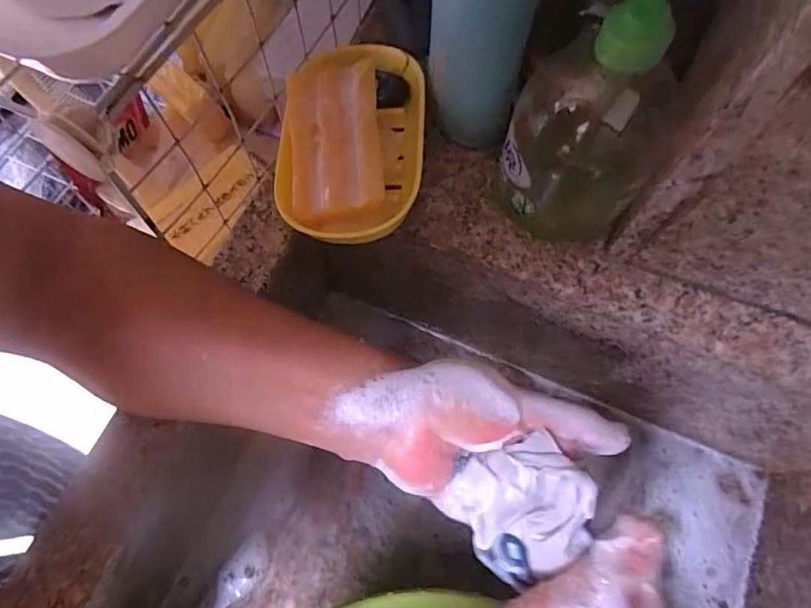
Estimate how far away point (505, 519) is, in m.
0.239
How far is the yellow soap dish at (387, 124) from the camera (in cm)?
34.4
